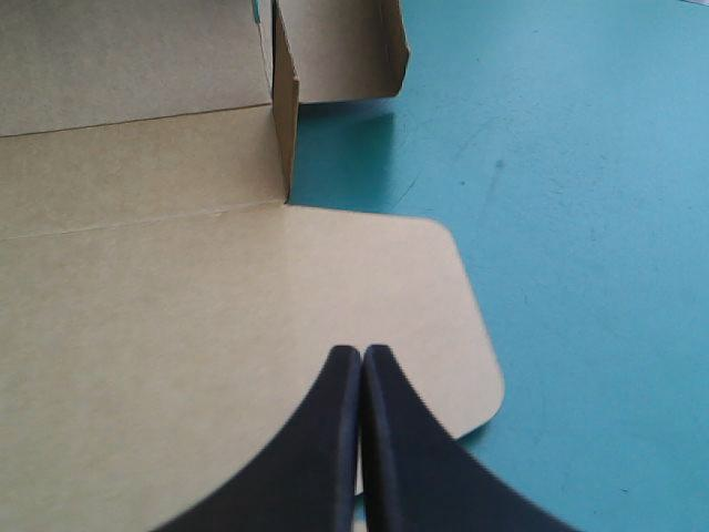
[request] does pixel (x=221, y=190) sit further than 0.2 m away from the lens
Return a boolean.
[reply] true
[request] does pixel (x=470, y=358) sit further than 0.14 m away from the lens
Return a boolean.
[reply] true
[request] does pixel (x=562, y=62) sit further than 1 m away from the lens
Return a boolean.
[reply] false
[request] does pixel (x=360, y=178) sit further than 0.8 m away from the lens
Return a boolean.
[reply] false
[request] does pixel (x=145, y=108) sit further than 0.3 m away from the lens
Return a boolean.
[reply] true
[request] does pixel (x=397, y=473) sit further than 0.1 m away from the lens
Return a boolean.
[reply] false
